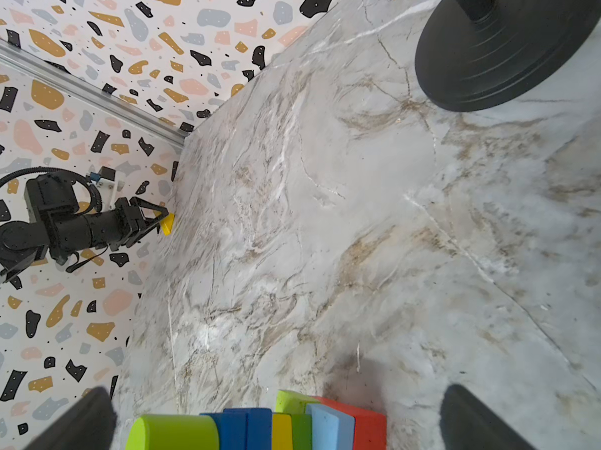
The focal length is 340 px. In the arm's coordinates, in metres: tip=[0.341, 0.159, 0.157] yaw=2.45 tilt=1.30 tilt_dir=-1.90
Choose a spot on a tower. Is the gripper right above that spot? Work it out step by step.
Tower: pixel (256, 449)
Where the gripper would land: (500, 435)
Offset right in the picture ≈ -0.088 m
Offset up in the picture ≈ -0.004 m
Picture right, in the arm's axes = (cos(yaw), sin(yaw)) = (cos(2.45), sin(2.45)) = (-0.770, 0.638)
Picture up, in the arm's axes = (-sin(yaw), cos(yaw)) = (-0.638, -0.770)
Move = offset right · picture right + offset up · picture up = -0.088 · (-0.770, 0.638) + (-0.004) · (-0.638, -0.770) = (0.070, -0.053) m
Target = tip + move = (0.341, 0.159) + (0.070, -0.053) = (0.411, 0.106) m
Distance to move = √(0.070² + (-0.053)²) = 0.088 m
Lined up (within 0.02 m)? 0.088 ≥ 0.02, so no
